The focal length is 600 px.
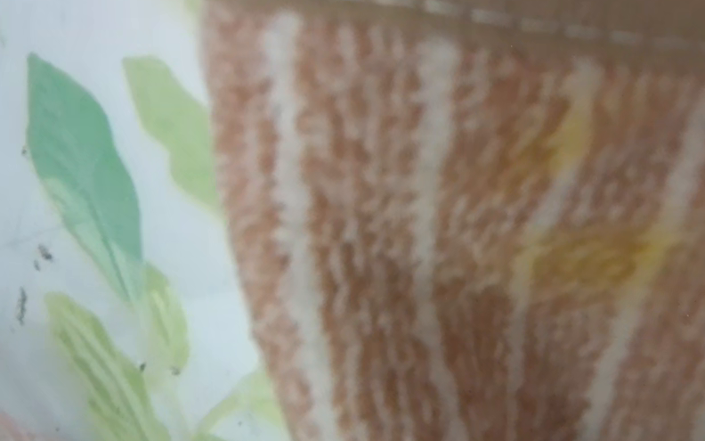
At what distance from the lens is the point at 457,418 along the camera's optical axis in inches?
3.02

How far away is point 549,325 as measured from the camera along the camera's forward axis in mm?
77

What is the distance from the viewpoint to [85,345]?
0.563ft

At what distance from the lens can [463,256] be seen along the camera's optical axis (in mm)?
79

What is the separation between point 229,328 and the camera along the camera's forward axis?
0.457 feet

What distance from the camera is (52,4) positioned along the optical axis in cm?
14.1

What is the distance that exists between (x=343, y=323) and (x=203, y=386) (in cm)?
7.6

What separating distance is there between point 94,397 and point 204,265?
0.062m

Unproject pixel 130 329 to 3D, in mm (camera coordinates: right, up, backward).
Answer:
(-50, -24, -159)

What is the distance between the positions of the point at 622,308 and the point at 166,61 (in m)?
0.097

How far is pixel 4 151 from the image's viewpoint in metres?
0.165

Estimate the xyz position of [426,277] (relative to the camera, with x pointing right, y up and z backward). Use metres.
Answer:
(0.011, -0.007, -0.081)

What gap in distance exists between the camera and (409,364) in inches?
3.14

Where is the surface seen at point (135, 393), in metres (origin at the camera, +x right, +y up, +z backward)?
(-0.051, -0.040, -0.166)

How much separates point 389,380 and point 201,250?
0.224 ft

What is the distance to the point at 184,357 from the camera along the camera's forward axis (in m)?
0.151
